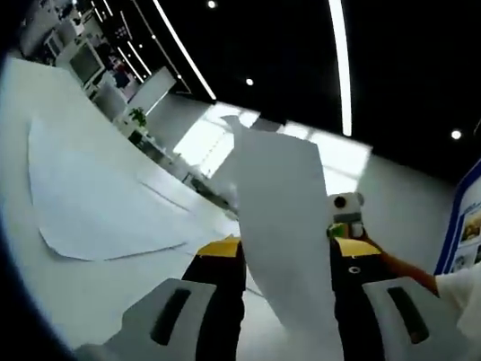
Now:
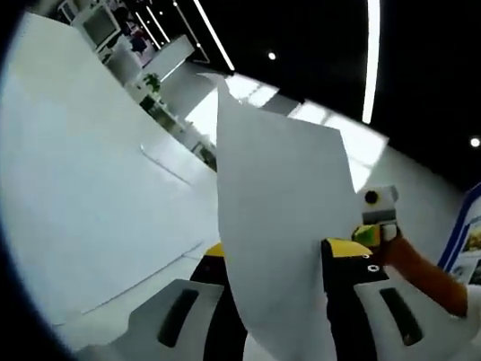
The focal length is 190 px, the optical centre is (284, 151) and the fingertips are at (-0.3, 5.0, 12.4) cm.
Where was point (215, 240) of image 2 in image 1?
[207, 242]
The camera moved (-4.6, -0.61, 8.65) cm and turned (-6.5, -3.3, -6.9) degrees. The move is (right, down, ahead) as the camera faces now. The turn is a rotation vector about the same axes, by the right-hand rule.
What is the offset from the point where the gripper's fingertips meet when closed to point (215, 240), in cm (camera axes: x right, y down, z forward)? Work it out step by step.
Same point in image 1: (207, 242)
Lens distortion: too large to triangulate
Depth by eye ≈ 27.2 cm
Right of the camera ≈ -11.4 cm
Down from the camera ≈ 14.7 cm
Offset = (right, down, depth) − fingertips = (-11.4, 14.7, 27.2) − (-0.3, 5.0, 12.4) = (-11.1, 9.7, 14.8) cm
Between the fingers? no
